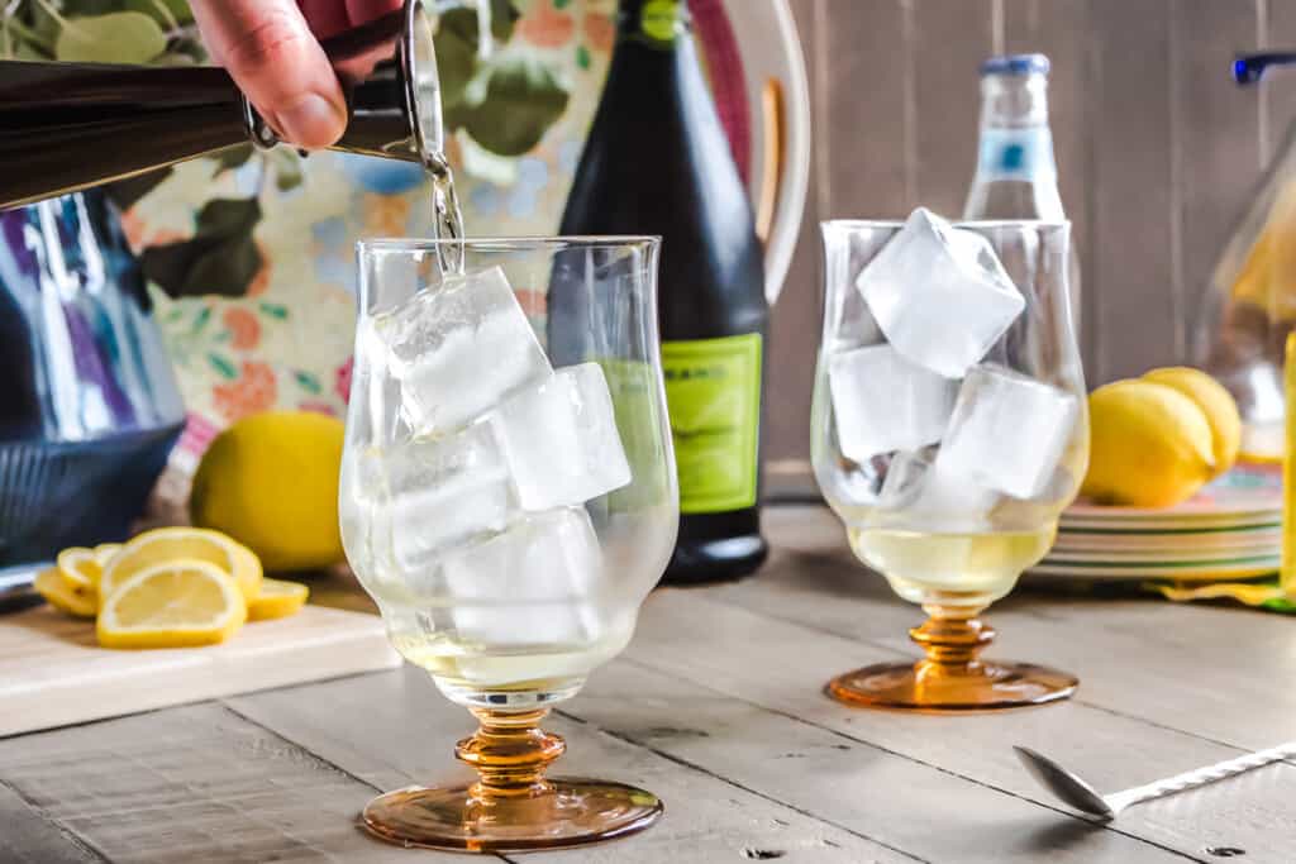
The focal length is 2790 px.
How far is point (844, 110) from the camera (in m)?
1.352
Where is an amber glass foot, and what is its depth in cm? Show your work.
Location: (511, 797)
Opposite edges: (365, 810), (652, 795)
Size in the image = sqrt((652 - 365)^2 + (810 - 795)^2) = 287 px
Actual size ≈ 7.6 cm
Distance = focal length * actual size / size in the image = 2790 * 7.6 / 287 = 73.9 cm
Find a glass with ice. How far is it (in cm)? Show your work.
Location: (510, 506)
Opposite edges: (505, 242), (510, 849)
Size in the image = sqrt((510 - 505)^2 + (849 - 242)^2) = 607 px
Actual size ≈ 15.3 cm
Distance = focal length * actual size / size in the image = 2790 * 15.3 / 607 = 70.3 cm
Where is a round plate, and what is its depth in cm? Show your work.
Location: (1159, 569)
Opposite edges: (1028, 572), (1277, 569)
Size in the image = sqrt((1277 - 1028)^2 + (572 - 569)^2) = 249 px
Actual size ≈ 8.9 cm
Distance = focal length * actual size / size in the image = 2790 * 8.9 / 249 = 99.7 cm
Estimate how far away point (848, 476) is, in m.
0.845
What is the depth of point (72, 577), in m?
0.956
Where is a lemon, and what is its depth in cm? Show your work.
Location: (177, 549)
Opposite edges: (108, 562), (255, 555)
Size in the image = sqrt((255 - 108)^2 + (562 - 555)^2) = 147 px
Actual size ≈ 5.0 cm
Distance = focal length * actual size / size in the image = 2790 * 5.0 / 147 = 94.9 cm
